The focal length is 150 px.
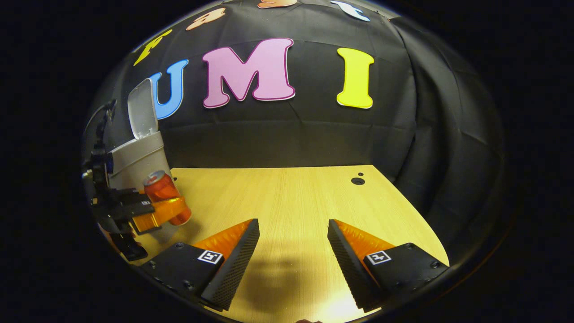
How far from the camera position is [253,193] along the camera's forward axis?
0.502 m

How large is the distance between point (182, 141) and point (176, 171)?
0.726 feet

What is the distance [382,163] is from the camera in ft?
2.253

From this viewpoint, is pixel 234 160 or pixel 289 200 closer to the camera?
pixel 289 200

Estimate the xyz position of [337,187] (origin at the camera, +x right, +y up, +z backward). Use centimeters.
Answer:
(18.6, -9.5, -53.0)

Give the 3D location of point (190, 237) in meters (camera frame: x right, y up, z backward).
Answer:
(-0.285, -0.233, -0.282)

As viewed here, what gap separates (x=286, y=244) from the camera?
0.305 m

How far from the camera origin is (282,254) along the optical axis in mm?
276

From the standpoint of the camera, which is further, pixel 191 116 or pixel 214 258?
pixel 191 116

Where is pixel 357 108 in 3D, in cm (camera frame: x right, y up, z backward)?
(28.7, 28.0, -51.3)

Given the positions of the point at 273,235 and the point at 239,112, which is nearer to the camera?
the point at 273,235

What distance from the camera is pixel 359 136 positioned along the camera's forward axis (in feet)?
1.949

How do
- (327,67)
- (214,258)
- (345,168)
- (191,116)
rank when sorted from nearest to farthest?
(214,258) < (327,67) < (191,116) < (345,168)

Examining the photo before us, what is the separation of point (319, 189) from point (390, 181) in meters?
0.594

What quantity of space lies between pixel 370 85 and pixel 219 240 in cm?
71.5

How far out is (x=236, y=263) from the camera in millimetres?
70

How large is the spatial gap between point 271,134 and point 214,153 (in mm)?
298

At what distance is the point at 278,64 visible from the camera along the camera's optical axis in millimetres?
404

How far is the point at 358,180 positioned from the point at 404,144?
16.38 inches

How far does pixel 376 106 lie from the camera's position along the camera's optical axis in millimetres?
504

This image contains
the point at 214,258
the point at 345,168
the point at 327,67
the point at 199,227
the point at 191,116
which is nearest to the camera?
the point at 214,258

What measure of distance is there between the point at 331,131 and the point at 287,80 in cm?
29.9

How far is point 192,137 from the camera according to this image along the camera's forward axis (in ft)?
1.822
